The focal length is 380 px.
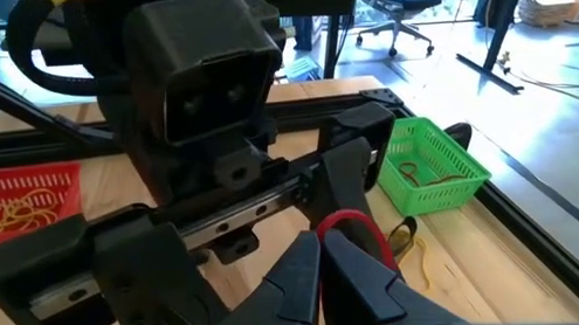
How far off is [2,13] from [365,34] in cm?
300.7

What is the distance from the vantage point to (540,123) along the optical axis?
2.475m

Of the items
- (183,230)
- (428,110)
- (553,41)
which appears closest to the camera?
(183,230)

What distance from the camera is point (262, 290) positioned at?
68mm

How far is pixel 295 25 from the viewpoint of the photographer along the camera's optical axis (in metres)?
3.337

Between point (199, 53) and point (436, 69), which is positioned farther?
point (436, 69)

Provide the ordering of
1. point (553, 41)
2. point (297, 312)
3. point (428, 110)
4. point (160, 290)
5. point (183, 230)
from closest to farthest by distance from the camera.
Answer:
1. point (297, 312)
2. point (160, 290)
3. point (183, 230)
4. point (428, 110)
5. point (553, 41)

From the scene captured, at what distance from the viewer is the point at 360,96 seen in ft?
2.294

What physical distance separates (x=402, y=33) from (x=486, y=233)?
3646 millimetres

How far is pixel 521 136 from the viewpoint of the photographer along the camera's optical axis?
2.334 m

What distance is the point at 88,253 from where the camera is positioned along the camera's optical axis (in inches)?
4.99

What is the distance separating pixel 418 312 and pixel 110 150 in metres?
0.573

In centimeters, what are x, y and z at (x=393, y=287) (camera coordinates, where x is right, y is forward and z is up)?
(1.9, 6.9, -2.3)

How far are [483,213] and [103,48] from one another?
0.465 meters

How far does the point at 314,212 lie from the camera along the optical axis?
0.188 metres

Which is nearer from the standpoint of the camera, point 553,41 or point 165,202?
point 165,202

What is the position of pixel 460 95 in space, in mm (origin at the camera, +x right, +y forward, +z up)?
(1235, 2779, 484)

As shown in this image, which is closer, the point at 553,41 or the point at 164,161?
the point at 164,161

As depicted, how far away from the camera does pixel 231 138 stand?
0.165 meters

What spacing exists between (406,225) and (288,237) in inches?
5.40

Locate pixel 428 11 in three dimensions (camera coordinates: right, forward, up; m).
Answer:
(1.307, 3.641, 1.421)

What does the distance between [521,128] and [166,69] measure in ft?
9.014

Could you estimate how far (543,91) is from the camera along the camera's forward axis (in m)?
2.860
